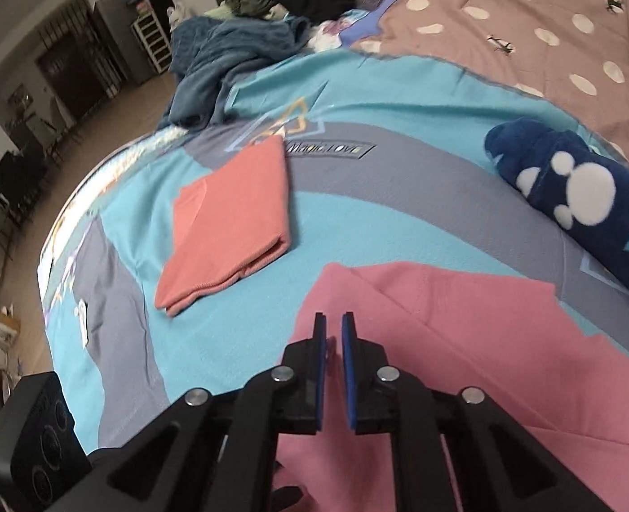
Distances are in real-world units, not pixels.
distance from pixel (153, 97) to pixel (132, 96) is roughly 36.0 in
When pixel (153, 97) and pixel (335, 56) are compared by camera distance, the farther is pixel (153, 97).
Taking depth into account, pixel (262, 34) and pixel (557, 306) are 30.1 in apart.
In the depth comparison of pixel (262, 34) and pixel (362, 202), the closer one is pixel (362, 202).
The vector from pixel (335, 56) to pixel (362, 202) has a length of 18.0 in.
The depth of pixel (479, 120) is 13.2 in.
